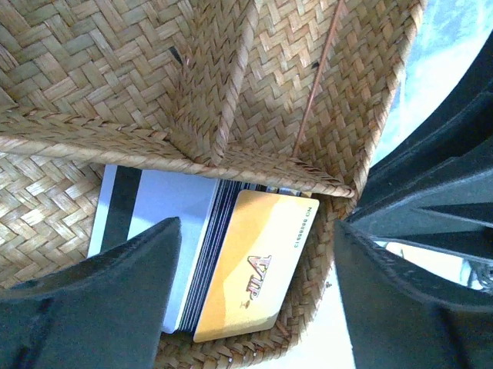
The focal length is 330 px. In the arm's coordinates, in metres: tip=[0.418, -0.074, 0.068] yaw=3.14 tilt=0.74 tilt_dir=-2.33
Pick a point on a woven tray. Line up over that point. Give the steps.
Woven tray: pixel (283, 69)
Where the gripper would land: (242, 214)
Gap right in the picture ≈ 0.050 m
Gap up in the picture ≈ 0.064 m
Picture right, in the arm's axes = (cos(yaw), sin(yaw)) = (cos(3.14), sin(3.14)) = (-1.000, 0.002)
Picture up, in the arm's axes = (-sin(yaw), cos(yaw)) = (-0.002, -1.000)
Move = gap right × picture right + gap up × picture up = 0.050 × (-1.000, 0.002) + 0.064 × (-0.002, -1.000) = (-0.050, -0.064) m
Target = tip + move = (0.418, -0.074) + (-0.050, -0.064) = (0.368, -0.138) m
Length of the move = √((-0.050)² + (-0.064)²) = 0.081 m
Lined up already (within 0.02 m)? 0.081 ≥ 0.02, so no
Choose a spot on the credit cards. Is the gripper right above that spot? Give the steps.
Credit cards: pixel (167, 207)
Where the gripper would land: (242, 214)
Gap right in the picture ≈ -0.031 m
Gap up in the picture ≈ 0.004 m
Picture right, in the arm's axes = (cos(yaw), sin(yaw)) = (cos(3.14), sin(3.14)) = (-1.000, 0.002)
Picture up, in the arm's axes = (-sin(yaw), cos(yaw)) = (-0.002, -1.000)
Move = gap right × picture right + gap up × picture up = -0.031 × (-1.000, 0.002) + 0.004 × (-0.002, -1.000) = (0.031, -0.004) m
Target = tip + move = (0.418, -0.074) + (0.031, -0.004) = (0.449, -0.078) m
Length of the move = √(0.031² + (-0.004)²) = 0.031 m
Lined up (within 0.02 m)? 0.031 ≥ 0.02, so no
